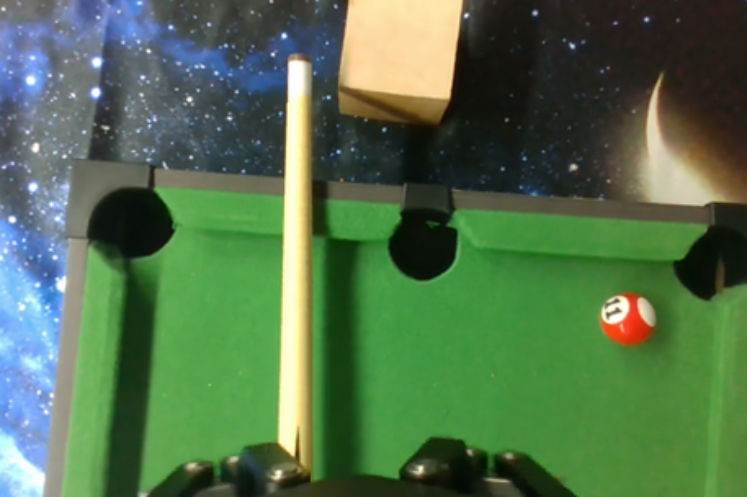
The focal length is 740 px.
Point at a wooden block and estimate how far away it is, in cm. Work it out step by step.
Location: (404, 10)
Endpoints: (344, 43), (454, 57)
Size in the image = sqrt((454 - 344)^2 + (57 - 43)^2) = 111 px
Real size: about 5.6 cm
Depth = focal length * real size / size in the image = 740 * 5.6 / 111 = 37.3 cm
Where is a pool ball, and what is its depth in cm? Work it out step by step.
Location: (630, 317)
Endpoints: (602, 318), (656, 318)
Size in the image = 656 - 602 = 54 px
Real size: about 2.5 cm
Depth = focal length * real size / size in the image = 740 * 2.5 / 54 = 34.3 cm
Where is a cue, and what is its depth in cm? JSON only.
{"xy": [295, 335], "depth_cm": 34.3}
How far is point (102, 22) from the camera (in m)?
0.433
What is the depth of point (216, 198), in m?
0.358
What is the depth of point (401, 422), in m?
0.370
